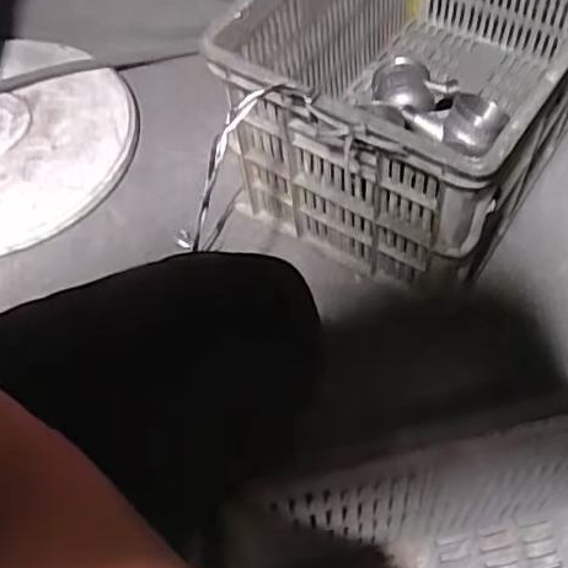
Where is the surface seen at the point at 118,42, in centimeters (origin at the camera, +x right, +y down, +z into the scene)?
(-25.1, -37.1, 109.3)

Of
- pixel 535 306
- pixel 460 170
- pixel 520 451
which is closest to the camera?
pixel 520 451

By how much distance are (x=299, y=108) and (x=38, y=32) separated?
2.164 feet

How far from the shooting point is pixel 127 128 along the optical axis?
2.995ft

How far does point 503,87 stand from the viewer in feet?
3.109

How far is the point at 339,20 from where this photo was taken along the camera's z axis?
85.8 cm

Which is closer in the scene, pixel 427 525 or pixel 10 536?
pixel 10 536

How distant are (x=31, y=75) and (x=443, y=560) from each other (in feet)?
2.586

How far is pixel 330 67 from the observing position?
0.892 m

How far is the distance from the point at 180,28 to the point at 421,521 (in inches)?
29.52

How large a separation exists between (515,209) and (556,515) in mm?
352

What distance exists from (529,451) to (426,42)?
0.681 m

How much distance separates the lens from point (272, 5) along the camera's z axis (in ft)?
2.411

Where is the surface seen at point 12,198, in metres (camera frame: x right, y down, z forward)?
(-0.327, -0.104, 0.881)

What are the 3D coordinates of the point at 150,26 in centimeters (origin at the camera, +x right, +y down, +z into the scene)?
(-19.3, -37.7, 103.7)

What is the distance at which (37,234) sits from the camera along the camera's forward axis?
0.860m

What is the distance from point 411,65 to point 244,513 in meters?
0.597

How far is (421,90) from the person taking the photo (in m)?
0.857

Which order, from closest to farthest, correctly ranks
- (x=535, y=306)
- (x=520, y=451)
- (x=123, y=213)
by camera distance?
(x=520, y=451) < (x=535, y=306) < (x=123, y=213)

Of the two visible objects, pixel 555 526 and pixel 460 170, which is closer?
pixel 460 170

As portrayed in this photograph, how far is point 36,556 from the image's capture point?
292mm

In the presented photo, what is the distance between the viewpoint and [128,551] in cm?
31.4

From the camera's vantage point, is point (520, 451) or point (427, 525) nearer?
point (520, 451)
